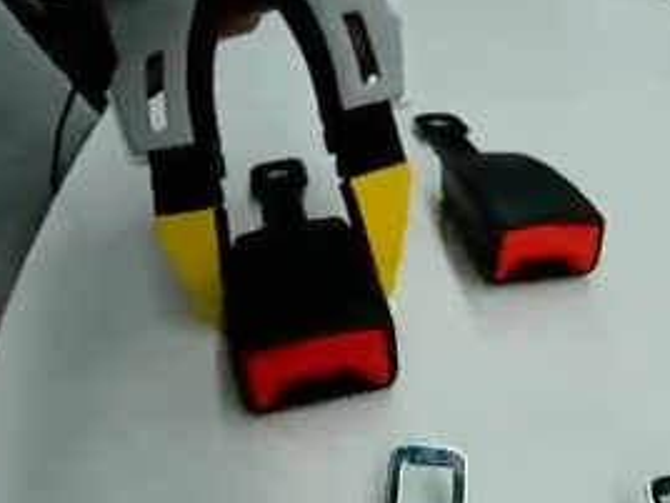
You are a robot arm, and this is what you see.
Between the surface at [513, 171] and the surface at [251, 123], the one that comes first in depth is the surface at [513, 171].
The surface at [86, 401] is at a depth of 181 mm.
The surface at [251, 123] lies at a distance from the surface at [623, 226] of about 237 mm.
